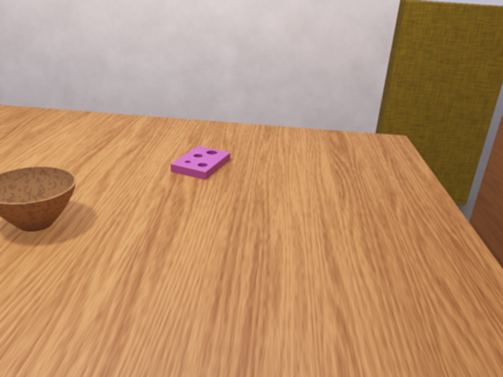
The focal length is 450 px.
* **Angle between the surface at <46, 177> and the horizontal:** 66 degrees
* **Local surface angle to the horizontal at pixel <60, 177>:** 69 degrees
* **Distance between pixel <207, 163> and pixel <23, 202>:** 24 centimetres
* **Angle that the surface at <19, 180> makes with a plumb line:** 24 degrees
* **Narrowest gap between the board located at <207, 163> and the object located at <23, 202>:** 15 centimetres
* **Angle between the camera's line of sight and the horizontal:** 26 degrees
